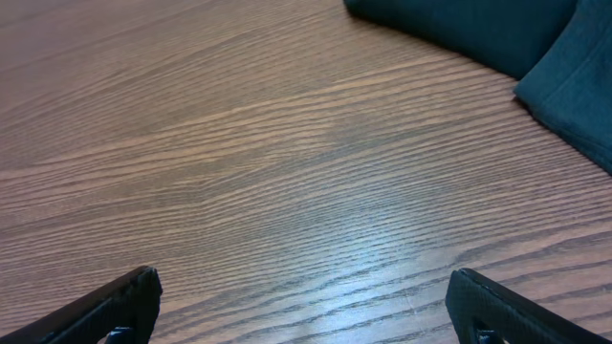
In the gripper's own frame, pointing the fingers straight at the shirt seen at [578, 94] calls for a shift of 6.8 inches right and 1.4 inches up.
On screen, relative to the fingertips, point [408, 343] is lower.
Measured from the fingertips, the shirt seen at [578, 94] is 8.5 inches away.
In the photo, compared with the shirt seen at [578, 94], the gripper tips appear lower.
